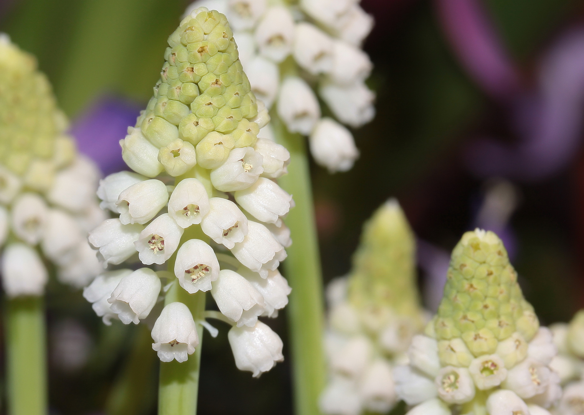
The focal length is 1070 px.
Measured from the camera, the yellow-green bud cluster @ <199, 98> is 0.088 meters away.
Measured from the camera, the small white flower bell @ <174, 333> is 0.087 meters away.
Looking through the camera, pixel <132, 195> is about 0.087 meters away.
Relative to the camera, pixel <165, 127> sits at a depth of 0.089 meters.
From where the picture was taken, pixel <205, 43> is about 0.087 meters away.
